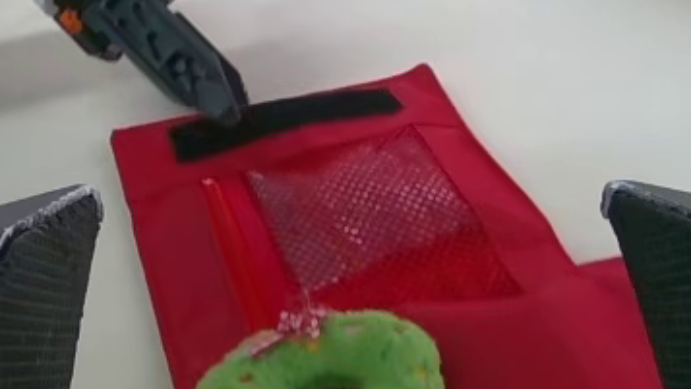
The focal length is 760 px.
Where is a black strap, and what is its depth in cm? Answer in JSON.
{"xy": [198, 140], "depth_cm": 38.0}
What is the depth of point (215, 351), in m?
0.289
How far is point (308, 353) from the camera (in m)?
0.252
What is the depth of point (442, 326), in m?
0.288
